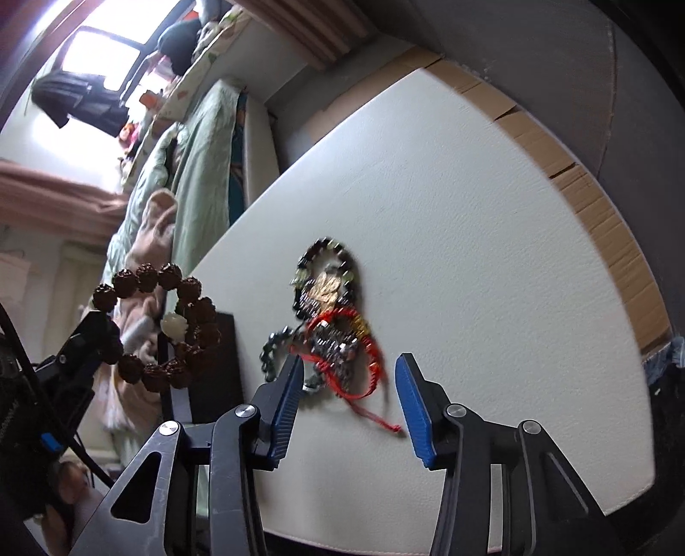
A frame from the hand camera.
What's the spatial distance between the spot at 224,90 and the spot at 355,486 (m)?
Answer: approximately 1.433 m
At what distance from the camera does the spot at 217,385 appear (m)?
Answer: approximately 0.215 m
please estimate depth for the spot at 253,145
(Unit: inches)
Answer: approximately 32.9 in
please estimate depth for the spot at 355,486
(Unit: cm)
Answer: approximately 14.3 cm
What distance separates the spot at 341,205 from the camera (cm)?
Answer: approximately 19.8 cm
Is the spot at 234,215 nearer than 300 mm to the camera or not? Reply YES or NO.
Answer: NO
